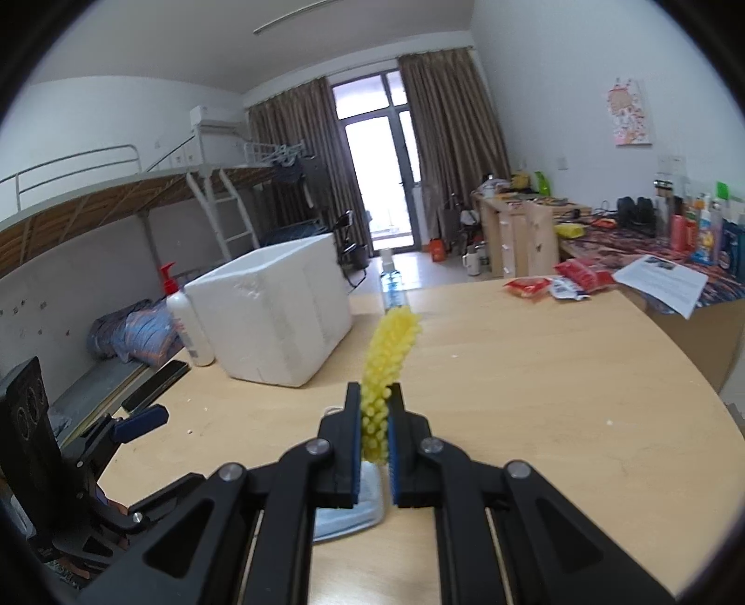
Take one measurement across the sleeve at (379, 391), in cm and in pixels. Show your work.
Physical span ≈ 6.6 cm
Opposite edges: (362, 460), (402, 306)
Span in the image = √((402 - 362)² + (460 - 306)²) = 159 px
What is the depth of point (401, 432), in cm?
8.7
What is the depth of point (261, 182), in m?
3.48
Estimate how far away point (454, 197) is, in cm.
304.8
